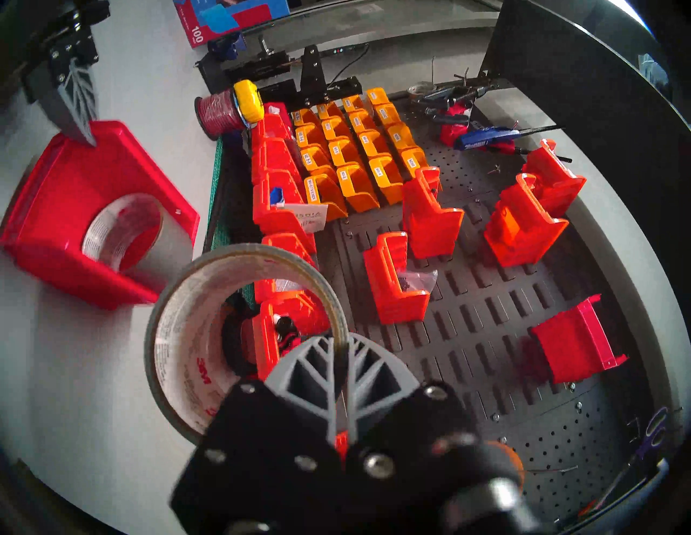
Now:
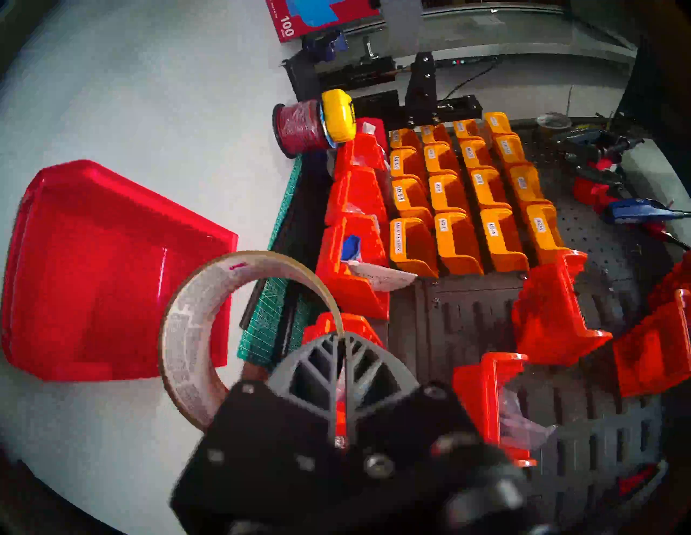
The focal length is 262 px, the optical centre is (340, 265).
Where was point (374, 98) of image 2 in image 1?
[274, 87]
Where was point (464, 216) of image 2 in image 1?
[358, 167]
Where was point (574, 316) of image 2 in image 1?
[432, 203]
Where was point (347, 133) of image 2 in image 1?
[258, 114]
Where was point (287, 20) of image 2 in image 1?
[197, 29]
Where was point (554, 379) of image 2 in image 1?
[444, 265]
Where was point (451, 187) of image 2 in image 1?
[346, 148]
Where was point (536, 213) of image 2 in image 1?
[409, 155]
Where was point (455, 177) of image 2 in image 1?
[348, 141]
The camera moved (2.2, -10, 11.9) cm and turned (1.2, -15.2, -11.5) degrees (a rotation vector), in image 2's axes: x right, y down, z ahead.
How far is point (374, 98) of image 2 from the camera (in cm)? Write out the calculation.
In image 1: (274, 87)
Lens distortion: too large to triangulate
Estimated depth ~ 64.1 cm
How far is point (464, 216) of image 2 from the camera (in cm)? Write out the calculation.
In image 1: (358, 167)
Lens distortion: small
Corrected for the turn = (358, 167) rotated by (-1.2, 15.2, 11.5) degrees = (450, 180)
Parallax in y = 180 - 216 = -36 px
Pixels from centre = 180 - 265 = -85 px
Depth = (focal length * move down - pixels from centre * move ahead) / parallax = (262 * (-10) - (-85) * 11.9) / (-36) = (-2620 - (-1011.5)) / (-36) = -1608.5 / (-36) = 44.7 cm
